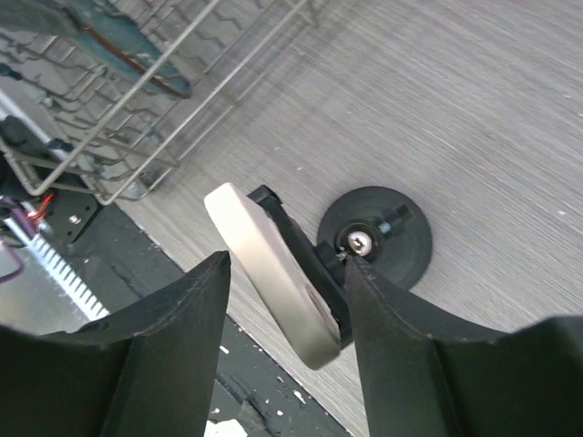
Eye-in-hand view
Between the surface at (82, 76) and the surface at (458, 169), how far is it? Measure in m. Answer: 0.444 m
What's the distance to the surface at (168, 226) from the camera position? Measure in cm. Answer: 41.4 cm
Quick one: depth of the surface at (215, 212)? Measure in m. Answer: 0.126 m
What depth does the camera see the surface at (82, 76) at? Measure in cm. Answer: 43.1 cm
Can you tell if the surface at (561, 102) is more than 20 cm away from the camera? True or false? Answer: true
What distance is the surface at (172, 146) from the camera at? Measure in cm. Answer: 41.7 cm
